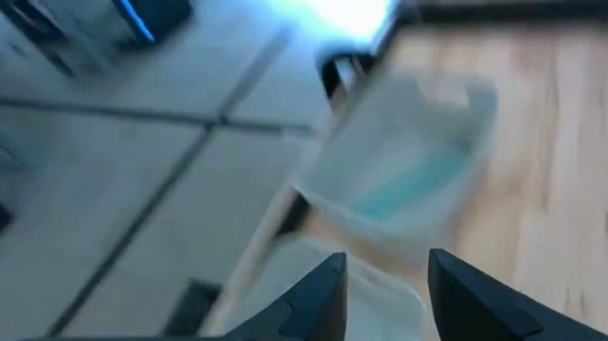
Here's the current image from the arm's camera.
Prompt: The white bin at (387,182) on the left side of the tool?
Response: No

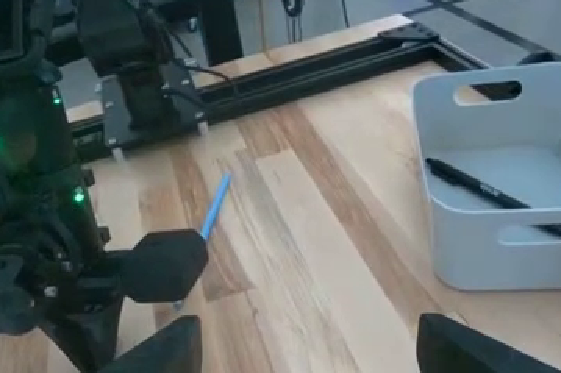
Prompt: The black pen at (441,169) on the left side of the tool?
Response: No

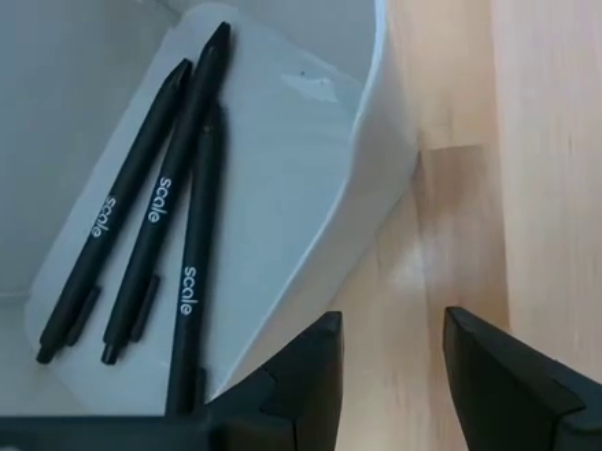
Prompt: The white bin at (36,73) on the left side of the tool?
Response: Yes

